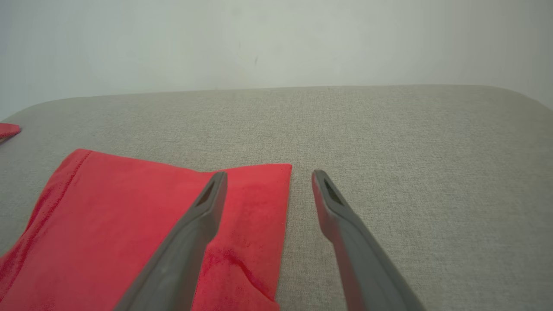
The range from the camera to pixel (71, 119) is 34.5 centimeters.
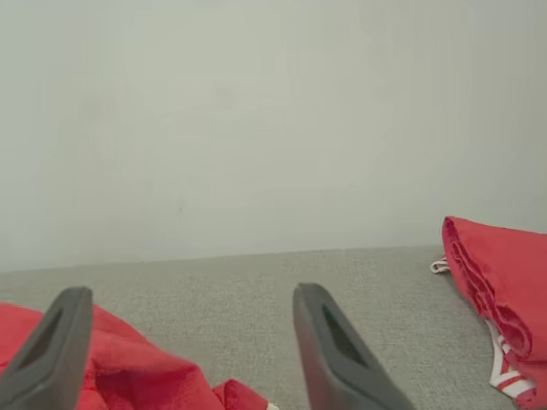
The range from the camera to pixel (465, 33) is 55.6 centimeters.
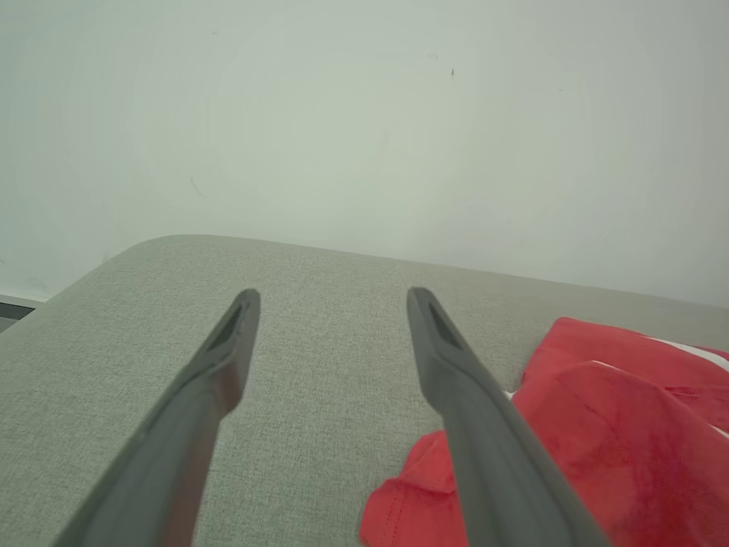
The range from the camera to pixel (516, 320) is 38.5 centimeters.
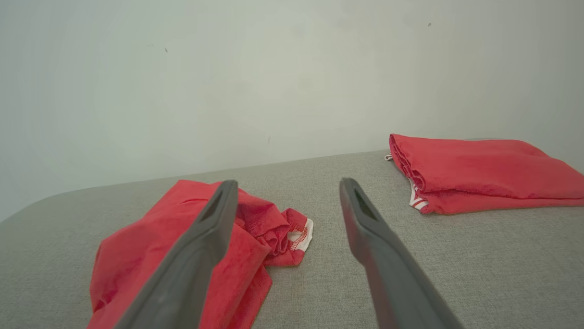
The range from the camera to pixel (259, 278) is 22.8 centimeters.
